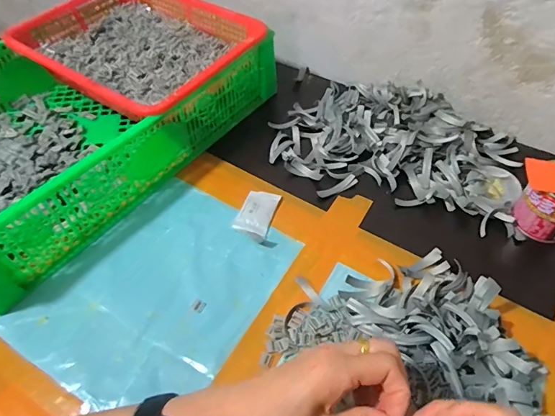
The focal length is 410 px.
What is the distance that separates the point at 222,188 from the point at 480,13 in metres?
0.387

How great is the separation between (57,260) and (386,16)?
0.514 m

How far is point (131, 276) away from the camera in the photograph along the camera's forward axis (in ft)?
1.434

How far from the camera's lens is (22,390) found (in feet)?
1.221

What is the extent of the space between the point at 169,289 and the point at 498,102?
1.597ft

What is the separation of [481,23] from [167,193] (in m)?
0.444

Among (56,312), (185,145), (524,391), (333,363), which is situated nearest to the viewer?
(333,363)

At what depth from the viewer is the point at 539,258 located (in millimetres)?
486

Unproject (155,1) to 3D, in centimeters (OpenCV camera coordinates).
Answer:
(-19.3, -32.9, 66.8)

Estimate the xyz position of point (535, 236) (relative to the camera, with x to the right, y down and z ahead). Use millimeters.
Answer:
(298, 33, 452)

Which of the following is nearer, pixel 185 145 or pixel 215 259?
pixel 215 259

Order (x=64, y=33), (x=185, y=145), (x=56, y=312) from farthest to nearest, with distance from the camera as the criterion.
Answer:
(x=64, y=33) → (x=185, y=145) → (x=56, y=312)

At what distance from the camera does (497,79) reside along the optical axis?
0.526 meters

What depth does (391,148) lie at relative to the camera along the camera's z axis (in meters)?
0.542

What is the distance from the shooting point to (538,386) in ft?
1.157

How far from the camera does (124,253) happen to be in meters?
0.461

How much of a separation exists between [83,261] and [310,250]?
0.817ft

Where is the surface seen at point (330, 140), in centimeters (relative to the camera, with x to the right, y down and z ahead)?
(7.4, -9.4, 56.7)

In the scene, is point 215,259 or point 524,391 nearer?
point 524,391

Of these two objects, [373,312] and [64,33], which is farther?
[64,33]

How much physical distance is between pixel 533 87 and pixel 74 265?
59.3 centimetres

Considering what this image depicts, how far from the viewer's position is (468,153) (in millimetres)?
519

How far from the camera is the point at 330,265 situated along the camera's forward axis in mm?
446
